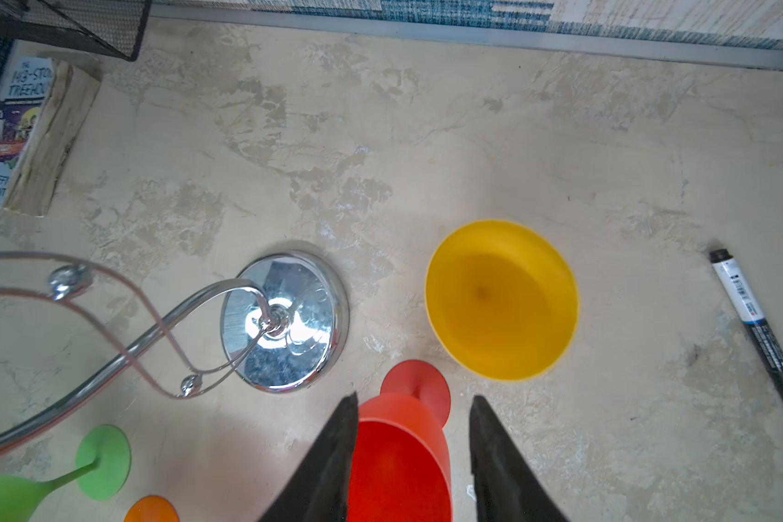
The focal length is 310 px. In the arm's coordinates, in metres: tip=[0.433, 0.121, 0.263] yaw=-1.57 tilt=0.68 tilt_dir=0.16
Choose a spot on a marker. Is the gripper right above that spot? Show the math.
Marker: at (727, 267)
Going straight down, the gripper lands at: (444, 343)
Error right in the picture ≈ 0.267 m
Error up in the picture ≈ 0.071 m
Picture right, in the arm's axes = (cos(yaw), sin(yaw)) = (cos(-1.57), sin(-1.57)) = (0.001, -1.000)
Picture up, in the arm's axes = (-sin(yaw), cos(yaw)) = (1.000, 0.001)
Move = error right · picture right + error up · picture up = 0.267 · (0.001, -1.000) + 0.071 · (1.000, 0.001) = (0.071, -0.267) m
Goal = tip + move = (0.433, 0.121) + (0.071, -0.267) = (0.504, -0.146) m
Distance to move = √(0.071² + (-0.267)²) = 0.276 m
Lined up (within 0.02 m)? 0.276 ≥ 0.02, so no
